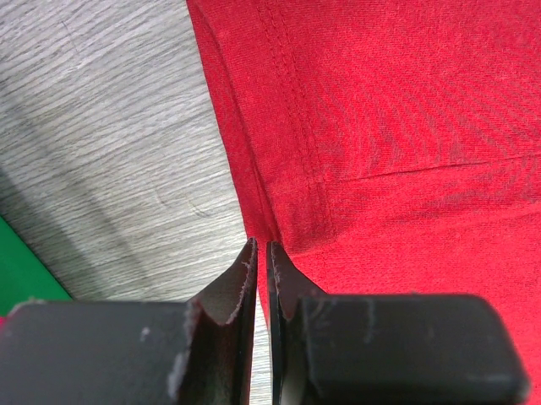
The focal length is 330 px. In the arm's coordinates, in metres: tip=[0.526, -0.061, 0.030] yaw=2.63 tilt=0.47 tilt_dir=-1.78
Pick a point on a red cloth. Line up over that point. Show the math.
Red cloth: at (380, 121)
Where the gripper would land: (266, 235)
Error right in the image: about 0.045 m
Error up in the image: about 0.054 m
Image right, in the arm's axes = (cos(yaw), sin(yaw)) = (cos(2.63), sin(2.63)) = (-0.872, 0.490)
Image up, in the arm's axes = (-sin(yaw), cos(yaw)) = (-0.490, -0.872)
Move = error right * image right + error up * image up = 0.045 * (-0.872, 0.490) + 0.054 * (-0.490, -0.872) = (-0.066, -0.025) m
Target = tip + move = (0.526, -0.061) + (-0.066, -0.025) = (0.460, -0.086) m
Length of the move = sqrt((-0.066)^2 + (-0.025)^2) = 0.071 m
Lined up to begin with (within 0.02 m)? 0.071 >= 0.02, so no
